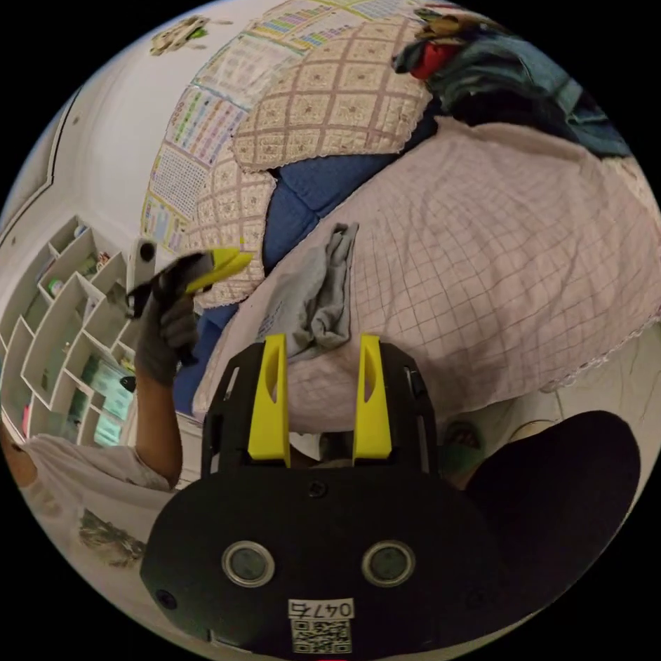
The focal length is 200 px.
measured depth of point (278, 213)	75.5 cm.
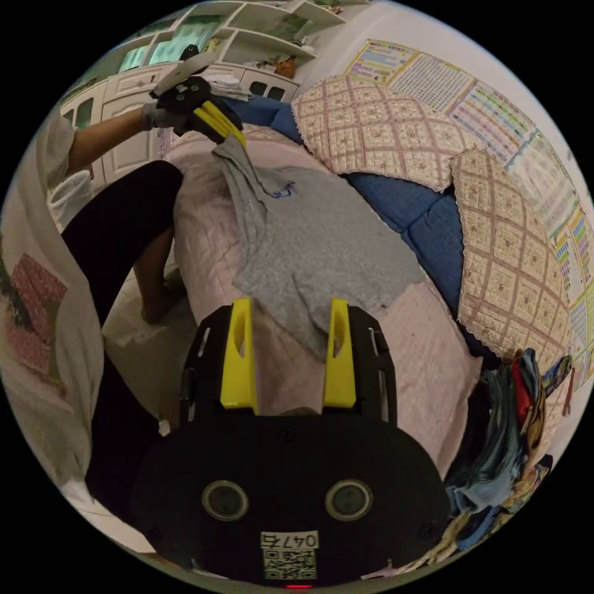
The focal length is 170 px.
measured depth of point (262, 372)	21.4 cm.
